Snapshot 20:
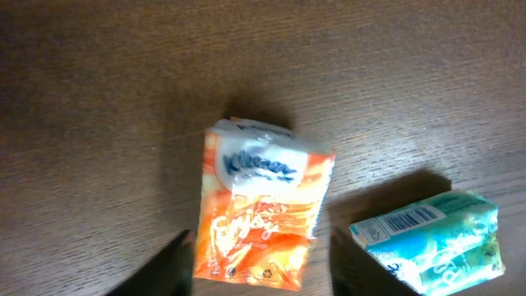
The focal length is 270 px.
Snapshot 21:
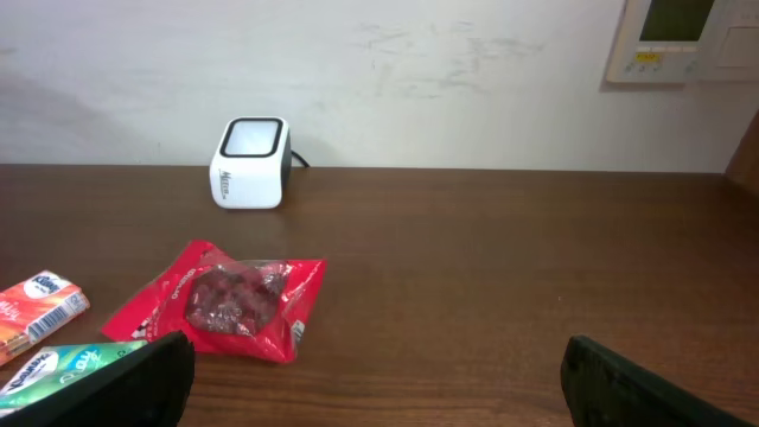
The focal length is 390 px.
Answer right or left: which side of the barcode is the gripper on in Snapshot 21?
Right
